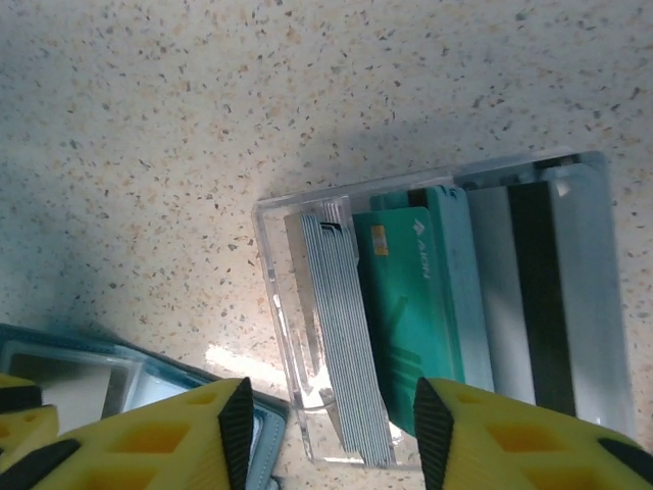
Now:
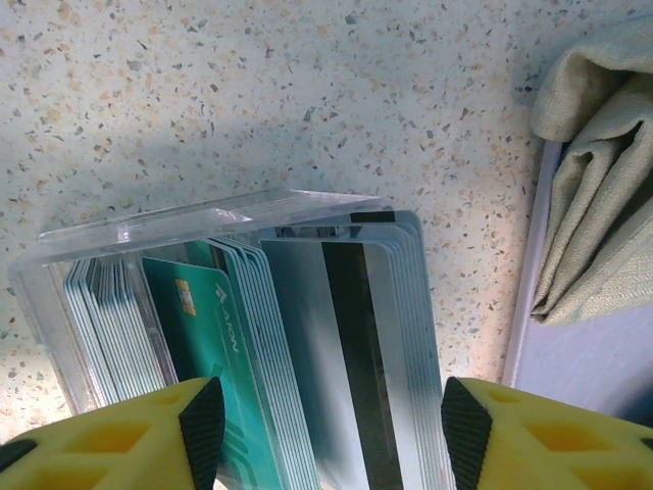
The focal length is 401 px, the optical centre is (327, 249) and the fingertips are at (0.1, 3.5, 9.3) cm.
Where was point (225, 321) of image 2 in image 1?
[420, 251]
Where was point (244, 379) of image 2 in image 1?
[431, 303]
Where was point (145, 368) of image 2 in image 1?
[352, 290]
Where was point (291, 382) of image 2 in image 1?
[477, 301]
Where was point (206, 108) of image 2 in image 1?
[390, 100]
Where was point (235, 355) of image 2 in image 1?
[425, 281]
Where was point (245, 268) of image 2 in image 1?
[447, 201]
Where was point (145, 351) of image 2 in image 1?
[353, 276]
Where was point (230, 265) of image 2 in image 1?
[432, 200]
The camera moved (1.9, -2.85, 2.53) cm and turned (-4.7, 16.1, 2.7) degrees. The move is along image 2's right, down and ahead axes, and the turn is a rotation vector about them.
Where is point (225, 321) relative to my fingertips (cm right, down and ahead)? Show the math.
Match in image 1: (420, 251)
Lens distortion: small
With the camera's turn undone = (420, 251) rotated by (4.7, -16.1, -2.7) degrees = (305, 217)
Disparity in y = 217 - 321 = -104 px
Pixels from centre = 217 - 249 = -32 px
Depth = (focal length · move down - pixels from centre · move ahead) / disparity = (401 · (-2.85) - (-32) · 2.53) / (-104) = (-1142.85 - (-80.96)) / (-104) = -1061.89 / (-104) = 10.2 cm
Right of the camera = (x - centre x) · depth / focal length = (225 - 327) · 10.2 / 401 = -2.6 cm
Down from the camera = (y - centre y) · depth / focal length = (321 - 249) · 10.2 / 401 = 1.8 cm
Offset = (right, down, depth) - fingertips = (-2.6, 1.8, 10.2) - (0.1, 3.5, 9.3) = (-2.7, -1.7, 0.9) cm
Would closing now pinch that exact spot? no
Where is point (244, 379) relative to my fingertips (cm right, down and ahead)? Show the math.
Match in image 1: (431, 303)
Lens distortion: small
With the camera's turn undone = (431, 303) rotated by (4.7, -16.1, -2.7) degrees = (317, 266)
Disparity in y = 266 - 379 = -113 px
Pixels from centre = 266 - 249 = 17 px
Depth = (focal length · move down - pixels from centre · move ahead) / disparity = (401 · (-2.85) - 17 · 2.53) / (-113) = (-1142.85 - 43.01) / (-113) = -1185.86 / (-113) = 10.5 cm
Right of the camera = (x - centre x) · depth / focal length = (244 - 327) · 10.5 / 401 = -2.2 cm
Down from the camera = (y - centre y) · depth / focal length = (379 - 249) · 10.5 / 401 = 3.4 cm
Offset = (right, down, depth) - fingertips = (-2.2, 3.4, 10.5) - (0.1, 3.5, 9.3) = (-2.3, -0.1, 1.2) cm
Would closing now pinch that exact spot? maybe
